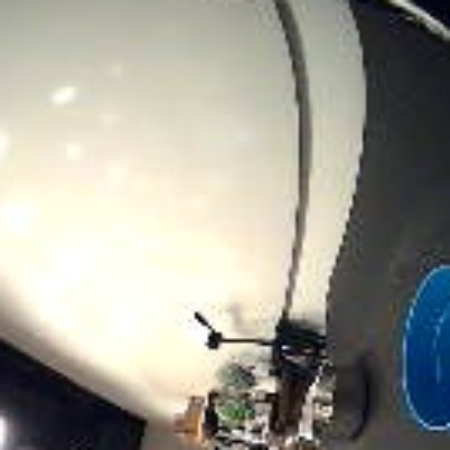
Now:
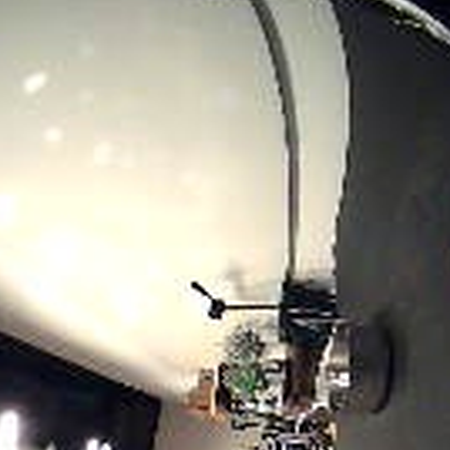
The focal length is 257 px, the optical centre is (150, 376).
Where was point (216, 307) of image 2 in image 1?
[214, 338]
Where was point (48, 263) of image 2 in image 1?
[59, 278]
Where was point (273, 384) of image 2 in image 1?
[260, 414]
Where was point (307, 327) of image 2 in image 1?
[297, 364]
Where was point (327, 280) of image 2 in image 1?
[319, 322]
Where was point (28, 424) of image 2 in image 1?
[13, 432]
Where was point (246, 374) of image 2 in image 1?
[236, 403]
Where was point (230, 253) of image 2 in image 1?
[231, 288]
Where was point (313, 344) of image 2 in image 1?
[301, 380]
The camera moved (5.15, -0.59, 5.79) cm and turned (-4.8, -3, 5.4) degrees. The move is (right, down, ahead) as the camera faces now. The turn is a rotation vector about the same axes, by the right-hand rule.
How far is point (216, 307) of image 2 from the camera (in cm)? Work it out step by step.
Match in image 1: (214, 338)
Lens distortion: small
With the camera's turn undone = (214, 338) rotated by (4.8, 3, -5.4) degrees = (225, 308)
Parallax in x = 225 - 216 = 9 px, too small to triangulate
Estimated depth: about 121.9 cm
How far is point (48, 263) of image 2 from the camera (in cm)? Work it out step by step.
Match in image 1: (59, 278)
Lens distortion: too large to triangulate
Estimated depth: about 122.4 cm
